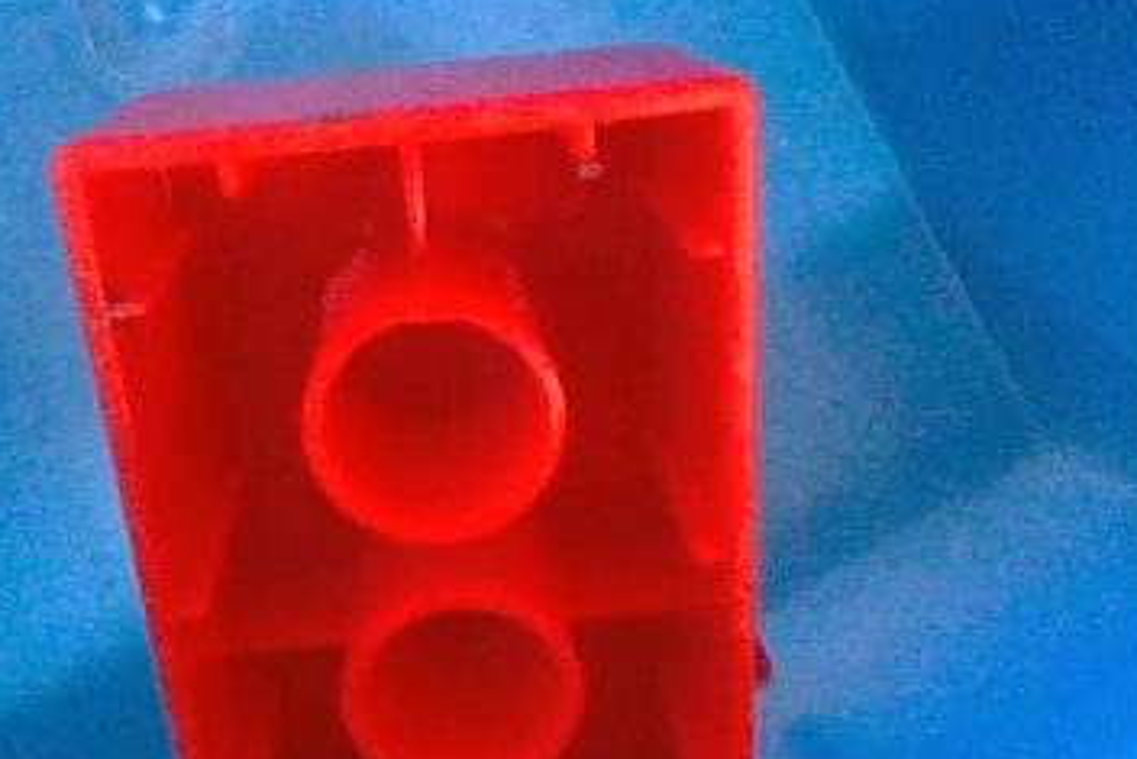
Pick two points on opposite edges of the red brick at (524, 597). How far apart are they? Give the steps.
Actual span ≈ 3.2 cm
Edges: (154, 635), (755, 575)
Span in the image = sqrt((755 - 154)^2 + (635 - 575)^2) = 604 px
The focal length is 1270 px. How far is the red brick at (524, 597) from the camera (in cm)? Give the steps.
Depth = focal length * actual span / span in the image = 1270 * 3.2 / 604 = 6.7 cm
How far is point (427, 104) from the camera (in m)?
0.06
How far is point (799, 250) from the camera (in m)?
0.14
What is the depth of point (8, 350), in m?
0.14
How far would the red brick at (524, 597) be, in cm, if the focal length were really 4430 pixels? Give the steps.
Depth = focal length * actual span / span in the image = 4430 * 3.2 / 604 = 23.5 cm
